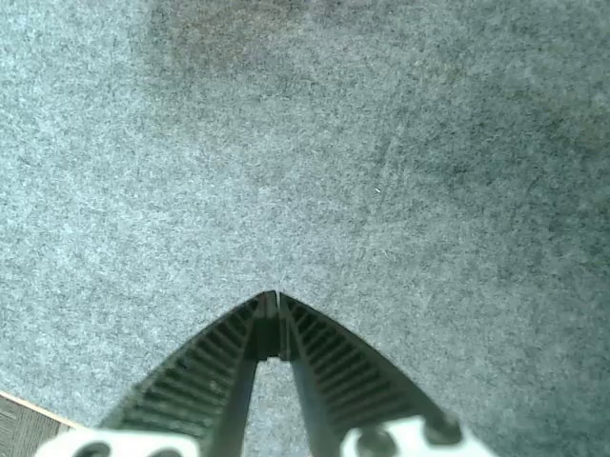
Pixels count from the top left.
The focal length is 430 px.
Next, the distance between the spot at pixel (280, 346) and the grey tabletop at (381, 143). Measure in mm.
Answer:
157 mm
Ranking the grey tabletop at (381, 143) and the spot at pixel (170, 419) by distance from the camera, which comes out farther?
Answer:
The grey tabletop at (381, 143)
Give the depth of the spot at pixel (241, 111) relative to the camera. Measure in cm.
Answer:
25.6 cm
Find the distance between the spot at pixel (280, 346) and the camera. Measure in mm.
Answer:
122 mm
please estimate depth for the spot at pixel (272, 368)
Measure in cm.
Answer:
27.1 cm
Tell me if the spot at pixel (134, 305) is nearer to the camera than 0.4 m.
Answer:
Yes
